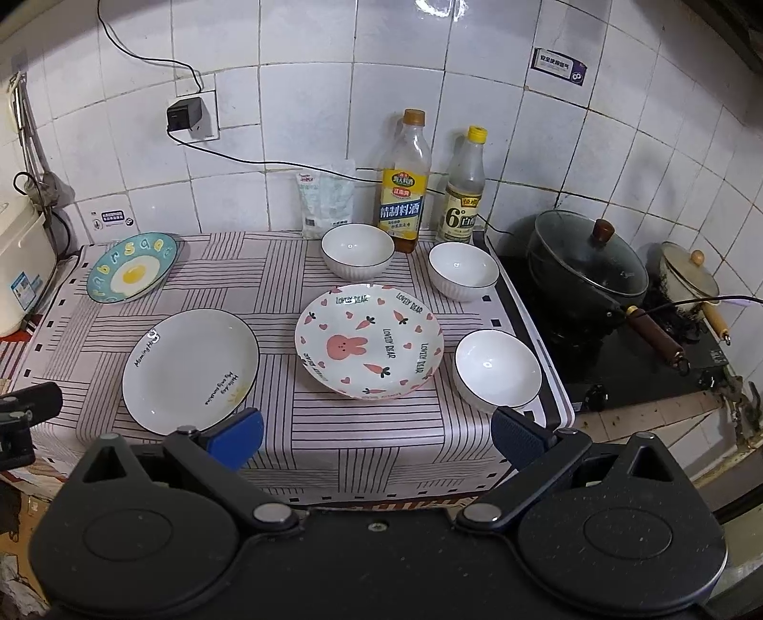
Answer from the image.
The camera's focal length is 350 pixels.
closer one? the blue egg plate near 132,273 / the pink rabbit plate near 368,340 The pink rabbit plate.
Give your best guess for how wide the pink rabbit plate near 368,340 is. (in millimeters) 200 millimeters.
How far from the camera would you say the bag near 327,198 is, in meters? 0.573 meters.
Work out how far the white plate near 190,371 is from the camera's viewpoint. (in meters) 0.430 meters.
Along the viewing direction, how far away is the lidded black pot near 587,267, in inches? 19.3 inches.
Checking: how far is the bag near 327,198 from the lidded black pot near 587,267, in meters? 0.455 meters.
